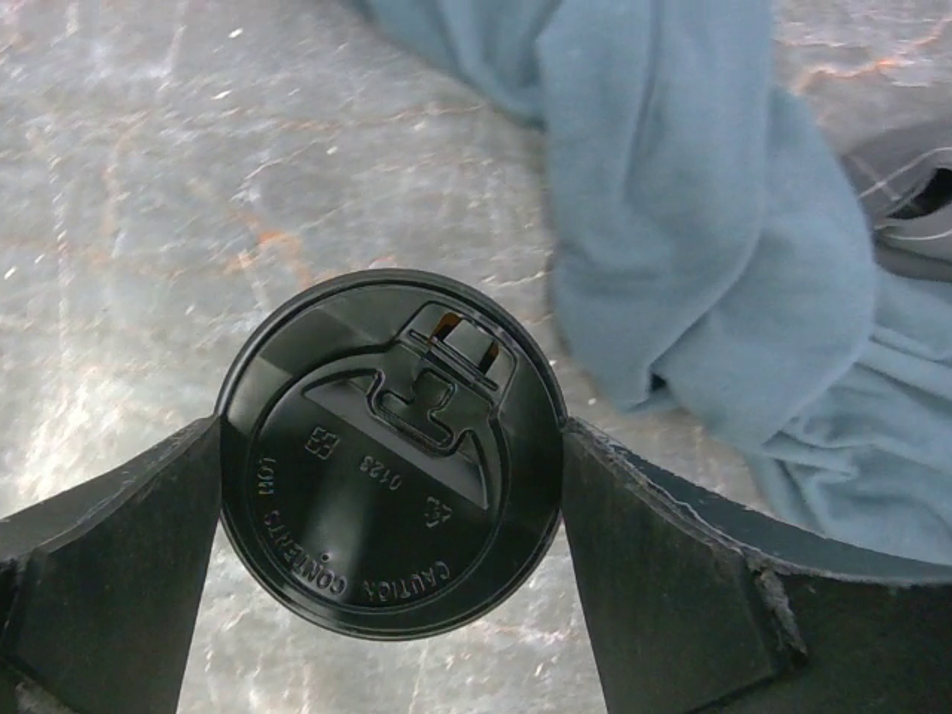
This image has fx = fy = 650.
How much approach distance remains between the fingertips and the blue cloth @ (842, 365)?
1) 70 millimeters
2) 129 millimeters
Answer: 1
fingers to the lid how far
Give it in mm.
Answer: 8 millimeters
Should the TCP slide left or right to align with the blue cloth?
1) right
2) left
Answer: 1
